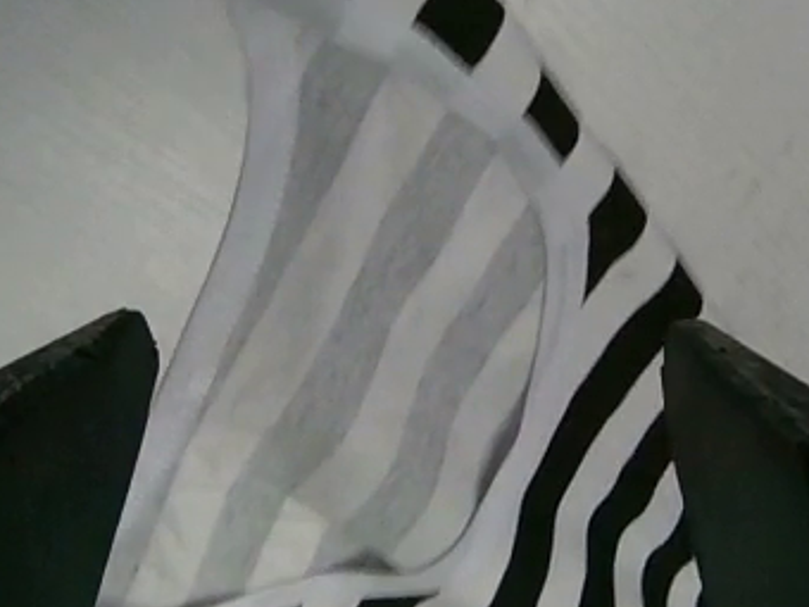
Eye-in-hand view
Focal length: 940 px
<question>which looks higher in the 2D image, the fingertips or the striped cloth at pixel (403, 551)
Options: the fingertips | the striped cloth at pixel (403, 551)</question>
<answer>the fingertips</answer>
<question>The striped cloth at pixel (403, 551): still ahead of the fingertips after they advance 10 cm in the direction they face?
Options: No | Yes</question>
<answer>No</answer>
